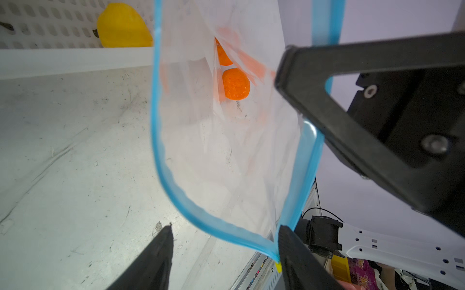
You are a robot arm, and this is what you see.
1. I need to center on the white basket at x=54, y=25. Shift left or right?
left
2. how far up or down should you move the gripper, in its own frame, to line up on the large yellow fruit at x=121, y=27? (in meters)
0.112 up
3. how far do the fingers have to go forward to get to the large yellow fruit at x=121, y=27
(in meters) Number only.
0.142
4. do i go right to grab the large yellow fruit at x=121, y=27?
No.
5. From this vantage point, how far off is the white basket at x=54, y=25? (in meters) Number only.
0.168
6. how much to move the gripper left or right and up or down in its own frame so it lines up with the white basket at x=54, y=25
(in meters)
0.178 left, 0.114 up
